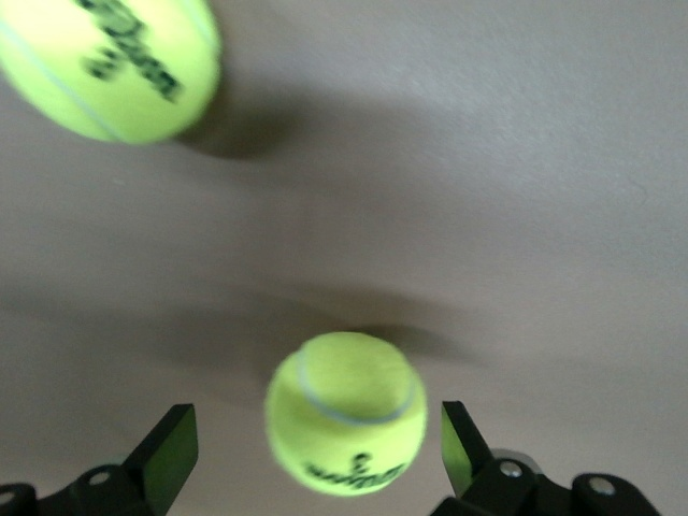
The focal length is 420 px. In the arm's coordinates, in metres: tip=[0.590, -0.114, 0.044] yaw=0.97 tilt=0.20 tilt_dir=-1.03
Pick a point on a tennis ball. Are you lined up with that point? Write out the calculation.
Tennis ball: at (346, 412)
Going straight down, the gripper lands at: (319, 411)
Offset right in the image ≈ 0.012 m
Offset up in the image ≈ 0.004 m
Image right, in the arm's axes = (cos(yaw), sin(yaw)) = (cos(0.97), sin(0.97)) = (0.565, 0.825)
Image up, in the arm's axes = (-sin(yaw), cos(yaw)) = (-0.825, 0.565)
Move = offset right × image right + offset up × image up = 0.012 × (0.565, 0.825) + 0.004 × (-0.825, 0.565) = (0.003, 0.012) m
Target = tip + move = (0.590, -0.114) + (0.003, 0.012) = (0.593, -0.102) m
Distance to move = √(0.003² + 0.012²) = 0.012 m
Lined up (within 0.02 m)? 0.012 < 0.02, so yes
